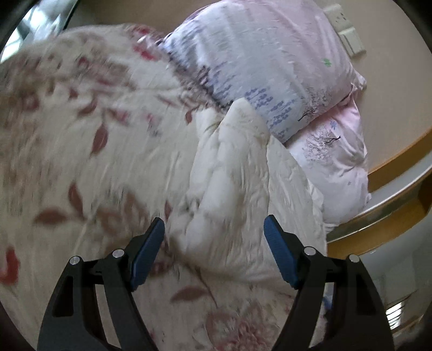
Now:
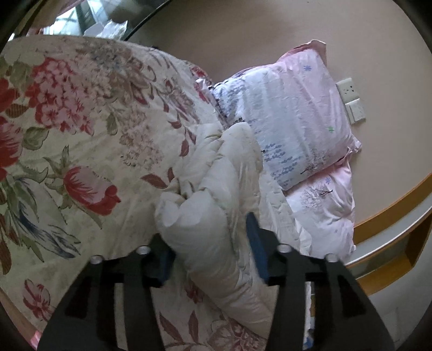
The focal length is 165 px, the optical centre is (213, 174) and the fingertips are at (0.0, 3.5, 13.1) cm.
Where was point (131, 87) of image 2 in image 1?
[21, 98]
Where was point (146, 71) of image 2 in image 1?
[45, 64]
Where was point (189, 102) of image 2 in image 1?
[119, 70]
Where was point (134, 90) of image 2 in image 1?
[25, 99]
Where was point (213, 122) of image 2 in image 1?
[163, 81]
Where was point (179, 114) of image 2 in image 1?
[97, 93]
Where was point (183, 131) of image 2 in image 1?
[99, 113]
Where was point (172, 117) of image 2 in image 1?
[81, 103]
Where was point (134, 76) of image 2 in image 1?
[24, 82]
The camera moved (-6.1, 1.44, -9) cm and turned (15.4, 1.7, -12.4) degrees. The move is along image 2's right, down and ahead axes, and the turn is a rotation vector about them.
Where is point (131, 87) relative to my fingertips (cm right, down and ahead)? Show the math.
Match in image 1: (21, 98)
Lens distortion: too large to triangulate
Depth by eye ≈ 15.5 cm
Right of the camera ≈ -9.5 cm
Down from the camera ≈ -10.1 cm
From the fingertips = (right, down, depth) - fingertips = (-9.5, -10.1, 15.5) - (0.0, 3.5, 13.1) = (-9.5, -13.6, 2.4) cm
Between the fingers? no
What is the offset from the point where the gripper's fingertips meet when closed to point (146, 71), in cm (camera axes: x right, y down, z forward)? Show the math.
Match in image 1: (45, 64)
Lens distortion: too large to triangulate
Depth by eye ≈ 19.1 cm
Right of the camera ≈ -9.8 cm
Down from the camera ≈ -14.9 cm
From the fingertips = (right, down, depth) - fingertips = (-9.8, -14.9, 19.1) - (0.0, 3.5, 13.1) = (-9.8, -18.4, 6.0) cm
Between the fingers? no
